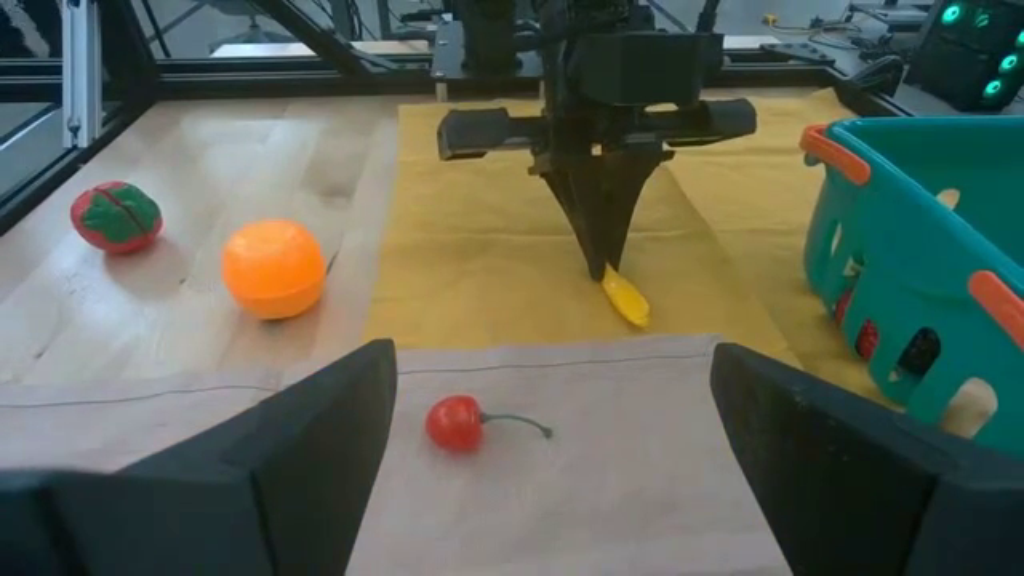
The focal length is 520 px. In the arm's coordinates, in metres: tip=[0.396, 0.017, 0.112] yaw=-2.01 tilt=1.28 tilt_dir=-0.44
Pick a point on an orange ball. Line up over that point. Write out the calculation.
Orange ball: pixel (274, 268)
Where the gripper would land: below the image
Offset right in the image ≈ -0.133 m
Offset up in the image ≈ 0.145 m
Image right, in the arm's axes = (cos(yaw), sin(yaw)) = (cos(-2.01), sin(-2.01)) = (-0.425, -0.905)
Image up, in the arm's axes = (-sin(yaw), cos(yaw)) = (0.905, -0.425)
Move = offset right × image right + offset up × image up = -0.133 × (-0.425, -0.905) + 0.145 × (0.905, -0.425) = (0.188, 0.059) m
Target = tip + move = (0.396, 0.017) + (0.188, 0.059) = (0.584, 0.076) m
Distance to move = √(0.188² + 0.059²) = 0.197 m
Lined up to begin with (within 0.02 m)? 0.197 ≥ 0.02, so no
